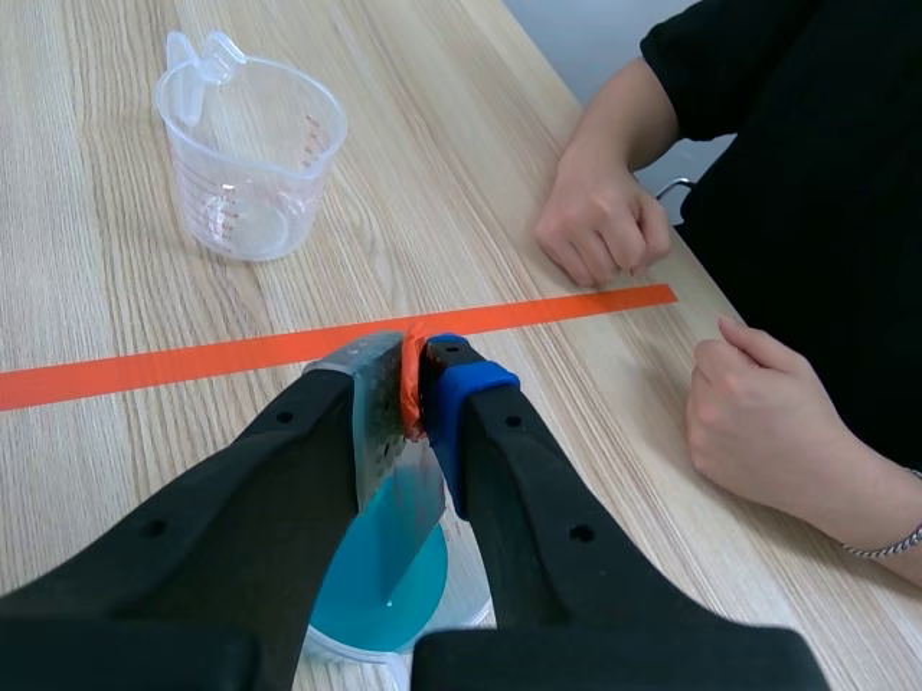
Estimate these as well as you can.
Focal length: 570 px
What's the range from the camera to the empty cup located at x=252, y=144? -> about 0.347 meters
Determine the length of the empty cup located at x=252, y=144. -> about 0.111 meters
